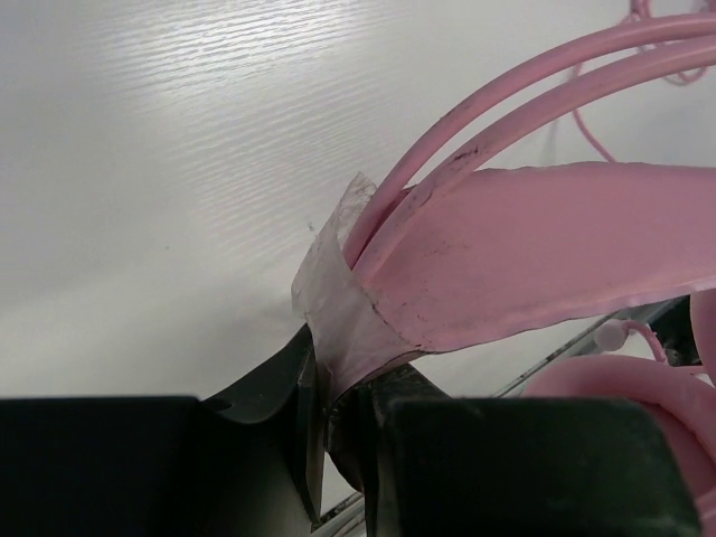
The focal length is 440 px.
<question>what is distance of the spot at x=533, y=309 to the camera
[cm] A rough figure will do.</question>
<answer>The camera is 9 cm from the spot at x=533, y=309.</answer>
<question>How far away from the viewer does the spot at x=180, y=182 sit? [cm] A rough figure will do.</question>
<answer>Close to 23 cm.</answer>
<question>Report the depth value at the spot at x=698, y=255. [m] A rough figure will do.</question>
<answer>It's roughly 0.09 m from the lens.</answer>
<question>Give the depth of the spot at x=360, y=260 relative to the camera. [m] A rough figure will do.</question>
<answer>About 0.10 m from the camera.</answer>
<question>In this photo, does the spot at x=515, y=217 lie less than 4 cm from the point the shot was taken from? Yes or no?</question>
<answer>no</answer>
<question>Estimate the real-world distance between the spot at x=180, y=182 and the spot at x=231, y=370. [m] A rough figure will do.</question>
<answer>Estimated: 0.11 m.</answer>
